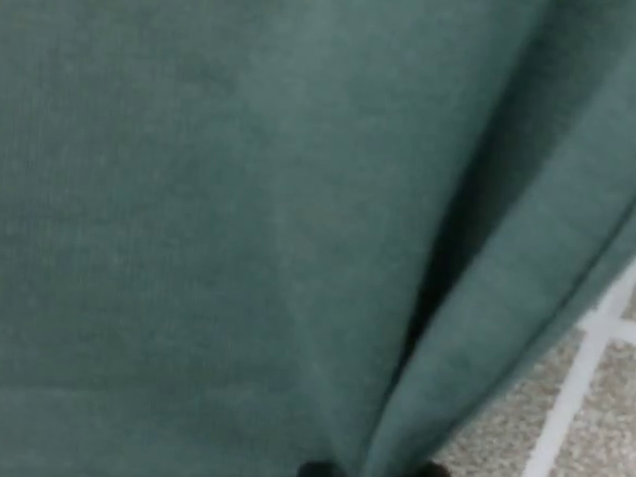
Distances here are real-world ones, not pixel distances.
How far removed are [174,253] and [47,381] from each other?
0.078 ft

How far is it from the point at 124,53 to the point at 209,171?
14 mm

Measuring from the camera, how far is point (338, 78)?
95 millimetres

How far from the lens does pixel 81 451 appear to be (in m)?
0.118

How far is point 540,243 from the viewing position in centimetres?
9.8

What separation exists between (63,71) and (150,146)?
11 mm

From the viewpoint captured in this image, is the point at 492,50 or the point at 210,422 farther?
the point at 210,422

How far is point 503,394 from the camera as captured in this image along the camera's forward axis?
0.350 feet

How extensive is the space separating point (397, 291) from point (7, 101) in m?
0.044

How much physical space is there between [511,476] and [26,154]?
6.5cm

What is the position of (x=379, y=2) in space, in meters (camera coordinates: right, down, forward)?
(0.006, -0.022, 0.092)

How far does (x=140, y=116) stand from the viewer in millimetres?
100

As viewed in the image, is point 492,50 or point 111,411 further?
point 111,411

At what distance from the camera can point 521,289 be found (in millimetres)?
100

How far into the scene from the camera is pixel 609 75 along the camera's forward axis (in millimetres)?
91

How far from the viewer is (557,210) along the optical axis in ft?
0.317

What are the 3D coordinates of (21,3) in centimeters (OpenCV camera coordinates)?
(-2.8, -2.2, 9.6)

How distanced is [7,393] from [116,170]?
1.28 inches

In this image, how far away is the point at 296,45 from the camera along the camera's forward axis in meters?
0.095

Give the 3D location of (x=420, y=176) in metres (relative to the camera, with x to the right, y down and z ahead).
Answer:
(0.010, -0.006, 0.098)
